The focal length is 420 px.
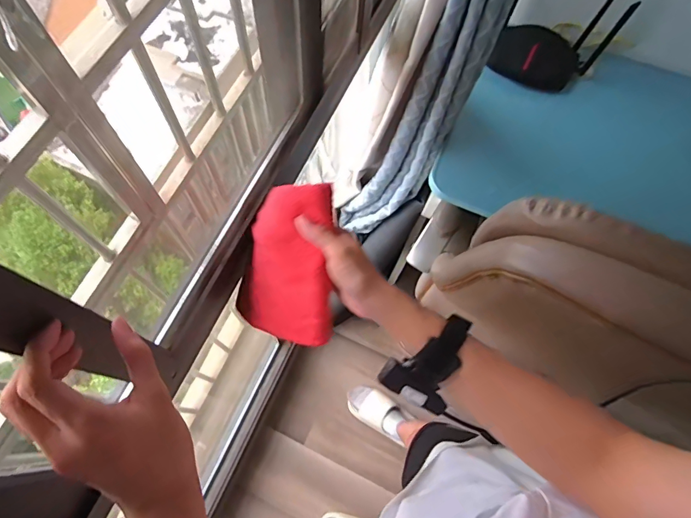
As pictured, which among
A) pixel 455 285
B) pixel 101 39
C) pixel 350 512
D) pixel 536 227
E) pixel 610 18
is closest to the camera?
pixel 101 39

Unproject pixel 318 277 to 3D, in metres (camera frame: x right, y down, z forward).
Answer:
(-0.032, 0.021, 0.471)

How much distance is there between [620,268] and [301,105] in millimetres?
426

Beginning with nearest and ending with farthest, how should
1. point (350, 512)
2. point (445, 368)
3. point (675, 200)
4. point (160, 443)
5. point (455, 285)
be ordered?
point (160, 443) → point (445, 368) → point (455, 285) → point (675, 200) → point (350, 512)

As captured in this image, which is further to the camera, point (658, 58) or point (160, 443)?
point (658, 58)

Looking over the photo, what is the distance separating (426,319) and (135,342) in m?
0.264

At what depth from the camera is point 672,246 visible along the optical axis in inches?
20.32

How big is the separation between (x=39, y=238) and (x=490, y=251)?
74.6 cm

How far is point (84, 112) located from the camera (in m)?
0.473

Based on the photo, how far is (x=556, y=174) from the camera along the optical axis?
102.3cm

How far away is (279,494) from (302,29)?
1.324 metres

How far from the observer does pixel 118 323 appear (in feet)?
0.914

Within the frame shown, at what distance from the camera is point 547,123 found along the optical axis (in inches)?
39.76

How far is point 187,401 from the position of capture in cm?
138.8

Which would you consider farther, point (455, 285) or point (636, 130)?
point (636, 130)

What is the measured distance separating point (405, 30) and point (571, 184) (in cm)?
52.7

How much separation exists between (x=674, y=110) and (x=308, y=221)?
0.893 m

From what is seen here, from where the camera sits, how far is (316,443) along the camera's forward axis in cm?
142.0

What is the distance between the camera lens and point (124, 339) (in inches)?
10.81

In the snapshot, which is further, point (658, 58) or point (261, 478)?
point (261, 478)

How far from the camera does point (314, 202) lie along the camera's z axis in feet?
1.472

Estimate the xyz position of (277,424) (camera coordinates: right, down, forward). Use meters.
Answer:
(-0.235, 0.560, 1.408)

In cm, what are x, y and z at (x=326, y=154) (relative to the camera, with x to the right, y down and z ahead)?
(-5.7, -27.7, 112.5)
